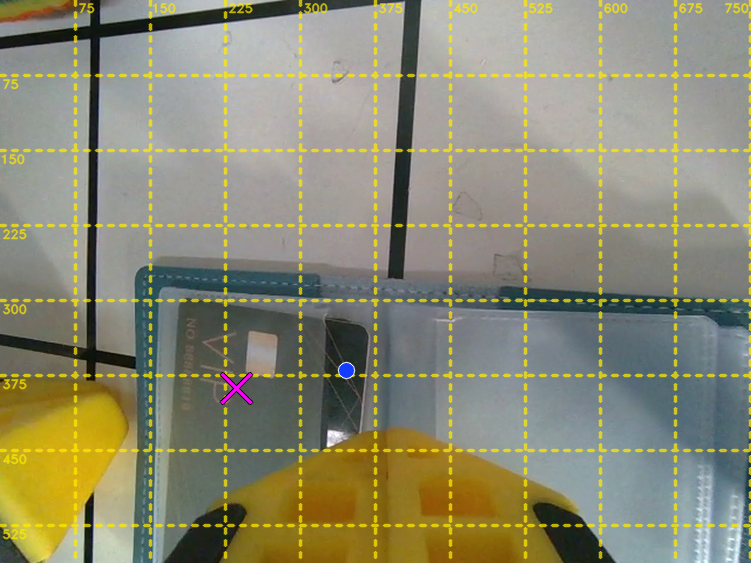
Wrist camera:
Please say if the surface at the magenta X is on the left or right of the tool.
left

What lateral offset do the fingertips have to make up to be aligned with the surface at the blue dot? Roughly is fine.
left: 9 millimeters

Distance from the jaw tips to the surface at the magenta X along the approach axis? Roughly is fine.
26 millimeters

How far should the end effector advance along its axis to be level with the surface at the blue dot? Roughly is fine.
21 millimeters

